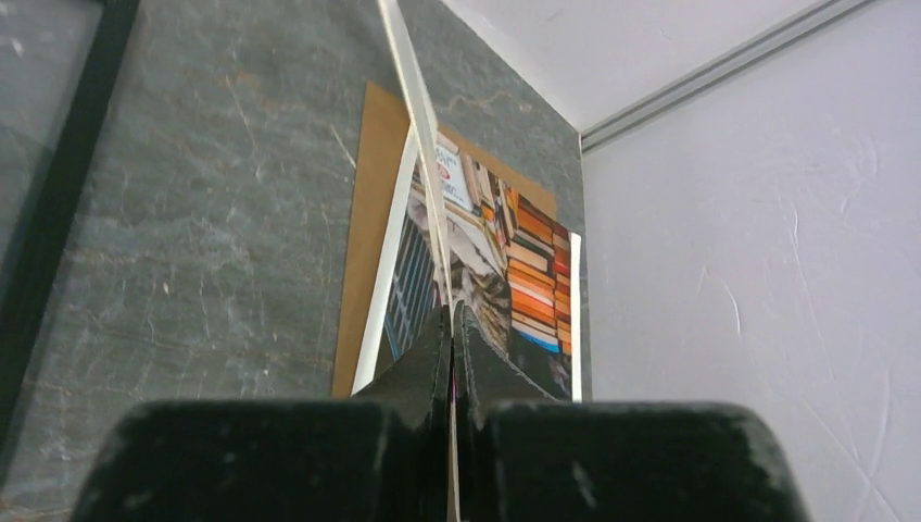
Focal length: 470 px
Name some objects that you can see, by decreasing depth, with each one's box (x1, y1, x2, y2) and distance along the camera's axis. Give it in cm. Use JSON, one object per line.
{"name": "printed photo poster", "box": [378, 134, 572, 400], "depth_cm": 52.8}
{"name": "brown cardboard sheet", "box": [331, 83, 556, 398], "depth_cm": 45.7}
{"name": "black frame", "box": [0, 0, 139, 445], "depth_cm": 24.1}

